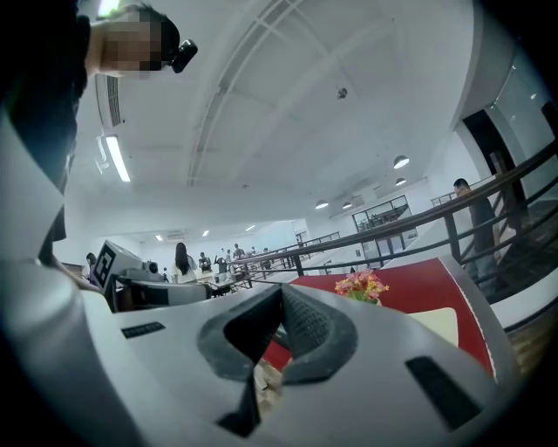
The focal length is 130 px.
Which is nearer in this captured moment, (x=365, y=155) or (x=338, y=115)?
(x=338, y=115)

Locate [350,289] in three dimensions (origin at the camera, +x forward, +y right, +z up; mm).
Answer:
(355, 223, -216)

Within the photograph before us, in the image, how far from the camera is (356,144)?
146.68 inches

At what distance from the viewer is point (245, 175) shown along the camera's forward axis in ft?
14.324

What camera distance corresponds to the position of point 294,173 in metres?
4.851

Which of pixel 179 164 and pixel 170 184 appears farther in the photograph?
pixel 170 184

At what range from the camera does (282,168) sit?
176.58 inches

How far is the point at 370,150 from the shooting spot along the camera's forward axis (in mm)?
4013

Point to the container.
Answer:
(439,325)

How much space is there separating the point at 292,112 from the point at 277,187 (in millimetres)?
3141

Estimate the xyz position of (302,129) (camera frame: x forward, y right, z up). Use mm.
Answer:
(2990, 605, 2348)

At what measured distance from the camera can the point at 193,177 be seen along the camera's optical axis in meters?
3.296

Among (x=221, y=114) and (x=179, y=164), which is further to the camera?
(x=179, y=164)

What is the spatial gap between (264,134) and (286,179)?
2.387m

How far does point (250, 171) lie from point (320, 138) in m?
2.438

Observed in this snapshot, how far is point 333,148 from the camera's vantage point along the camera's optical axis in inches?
152.47

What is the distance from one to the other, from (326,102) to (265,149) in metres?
1.977
